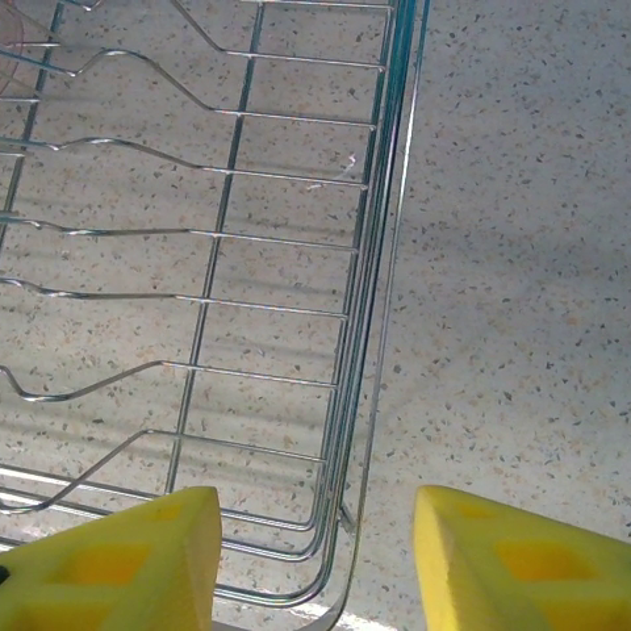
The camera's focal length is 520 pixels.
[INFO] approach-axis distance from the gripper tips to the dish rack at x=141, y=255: 0.184 metres
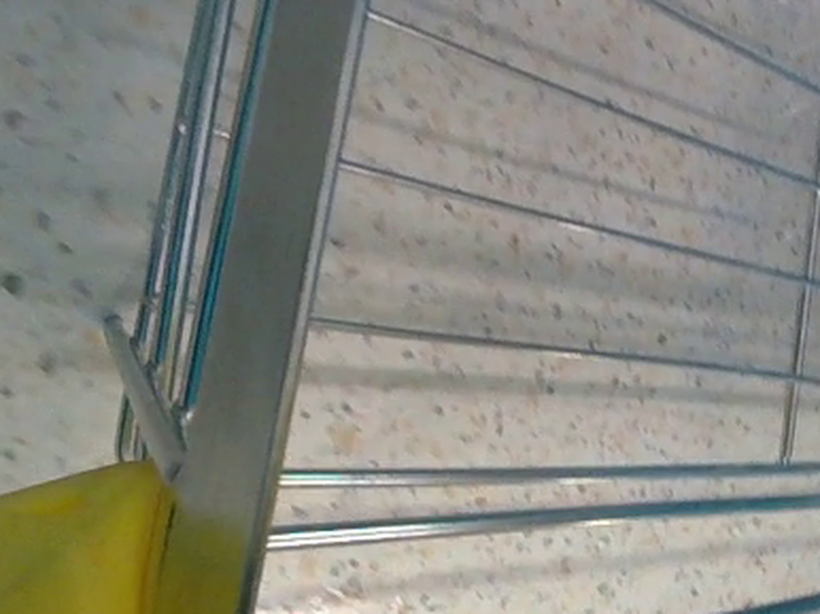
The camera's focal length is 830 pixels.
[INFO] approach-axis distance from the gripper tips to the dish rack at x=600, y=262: 0.138 metres
